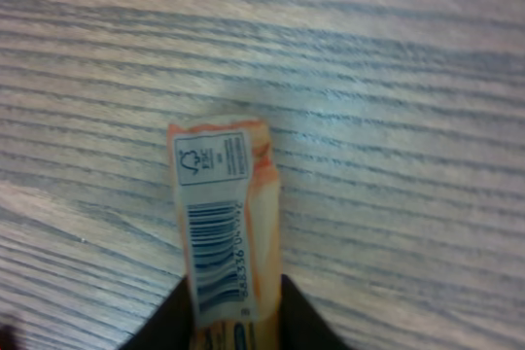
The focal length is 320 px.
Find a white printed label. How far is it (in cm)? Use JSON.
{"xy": [212, 155], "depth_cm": 7.0}
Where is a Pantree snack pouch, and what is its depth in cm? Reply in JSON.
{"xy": [226, 174], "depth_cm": 7.1}
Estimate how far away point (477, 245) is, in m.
0.123
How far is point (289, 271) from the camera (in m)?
0.125
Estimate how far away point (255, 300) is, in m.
0.072
